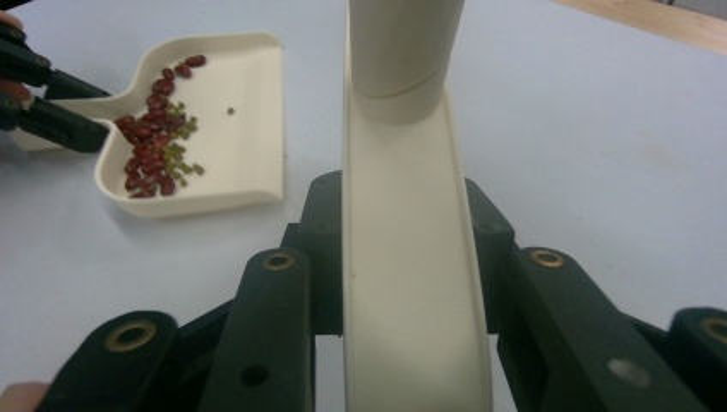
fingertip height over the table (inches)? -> I'd estimate 3.3 inches.
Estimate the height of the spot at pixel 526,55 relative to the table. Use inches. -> Its height is 0.0 inches.
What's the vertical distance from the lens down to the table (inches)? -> The camera is at 7.1 inches.
